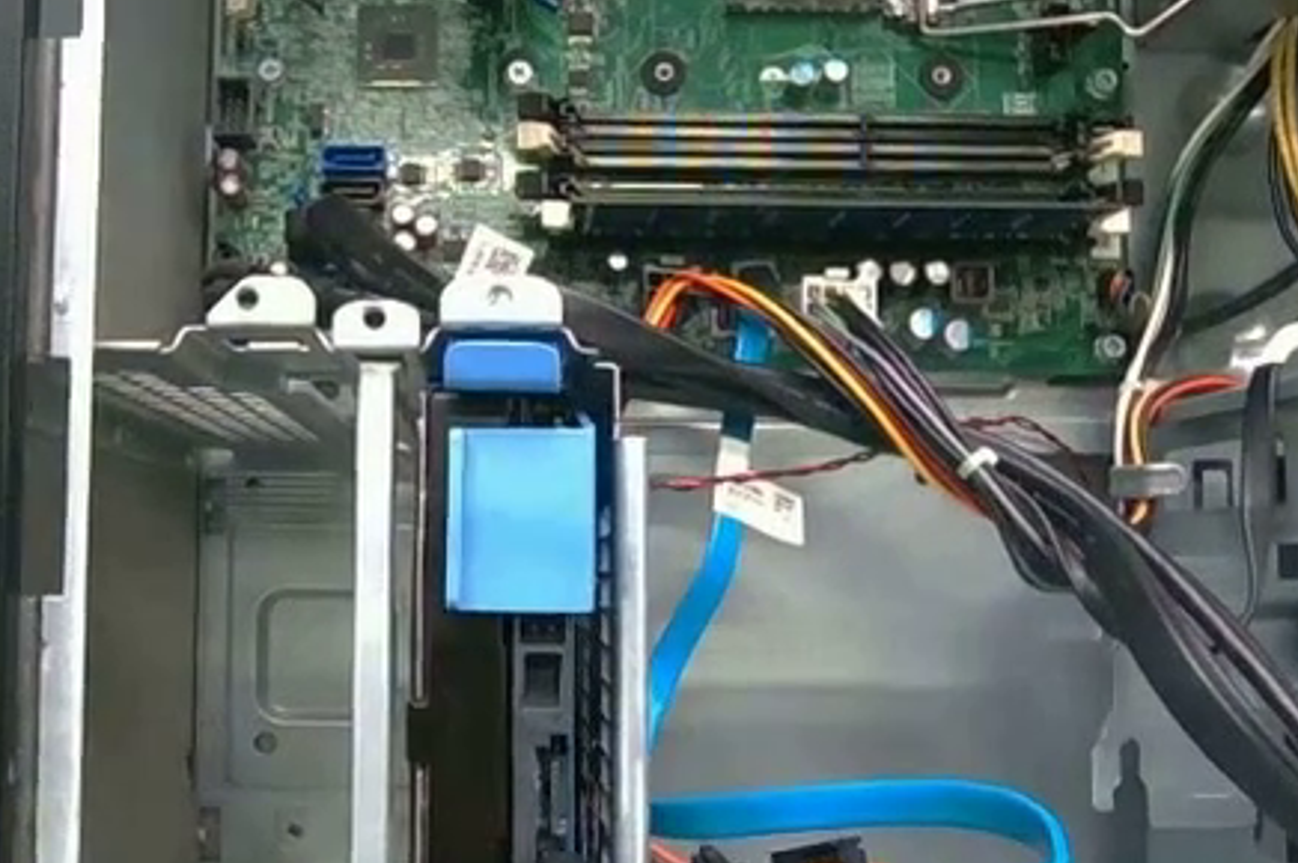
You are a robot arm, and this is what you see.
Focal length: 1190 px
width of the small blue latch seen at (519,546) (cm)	2.1
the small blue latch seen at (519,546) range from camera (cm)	16.7
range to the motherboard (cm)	31.5
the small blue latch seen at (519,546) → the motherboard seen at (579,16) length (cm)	20.1
